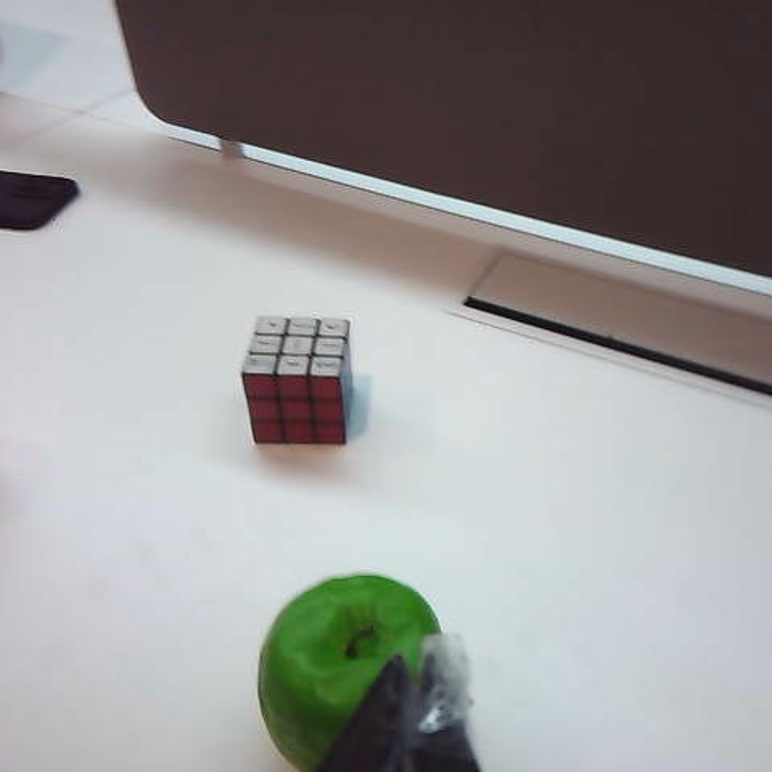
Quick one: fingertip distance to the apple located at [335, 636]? 21.4 centimeters
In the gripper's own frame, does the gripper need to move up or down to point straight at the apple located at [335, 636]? down
